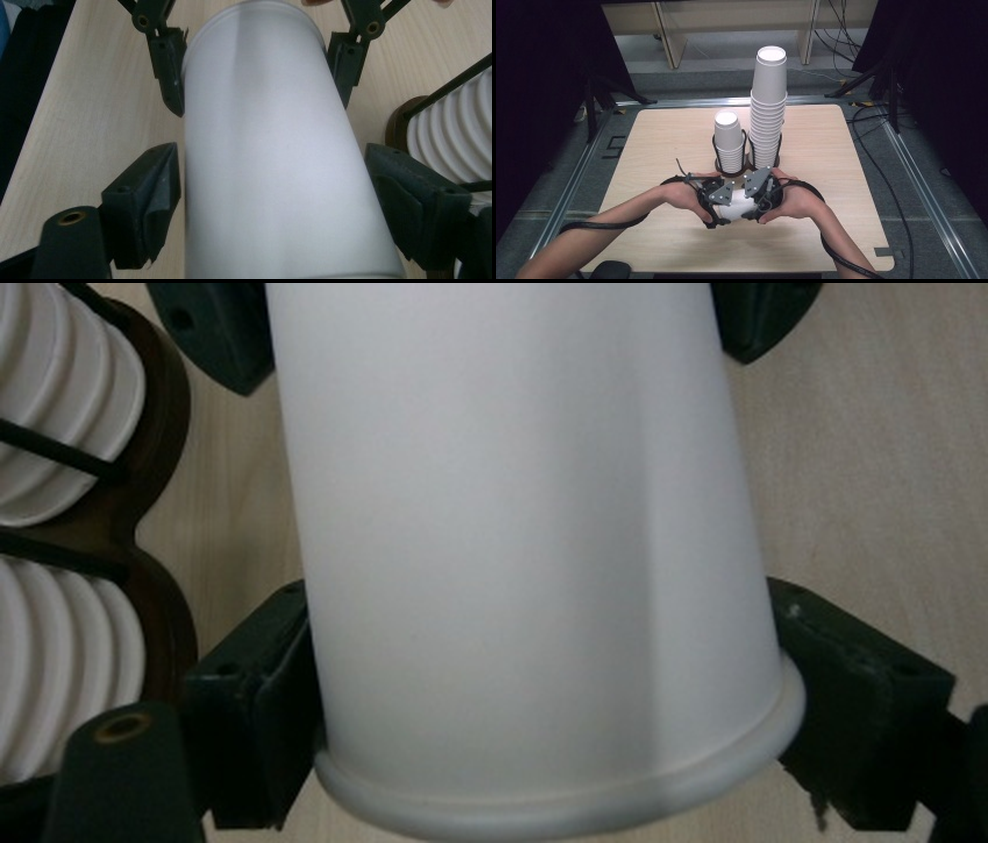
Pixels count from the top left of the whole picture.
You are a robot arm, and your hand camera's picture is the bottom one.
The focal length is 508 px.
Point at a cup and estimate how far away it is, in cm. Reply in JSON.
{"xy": [513, 517], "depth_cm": 5.2}
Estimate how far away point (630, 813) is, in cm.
4.9
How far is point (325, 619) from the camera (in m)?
0.064
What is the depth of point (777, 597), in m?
0.073
